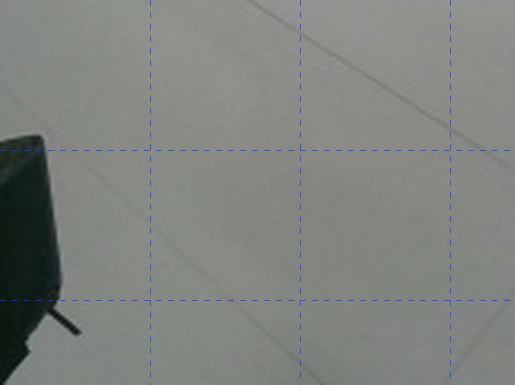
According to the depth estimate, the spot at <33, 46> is 11.5 inches from the camera.
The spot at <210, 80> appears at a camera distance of 10.5 inches.
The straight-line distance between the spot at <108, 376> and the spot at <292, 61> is 5.0 inches.
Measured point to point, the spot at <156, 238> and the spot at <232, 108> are 2.2 inches apart.
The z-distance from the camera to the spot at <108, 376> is 8.7 inches.
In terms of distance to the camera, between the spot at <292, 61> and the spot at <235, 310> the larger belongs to the spot at <292, 61>.
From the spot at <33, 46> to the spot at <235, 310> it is 5.9 inches.
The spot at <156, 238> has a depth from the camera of 9.4 inches.
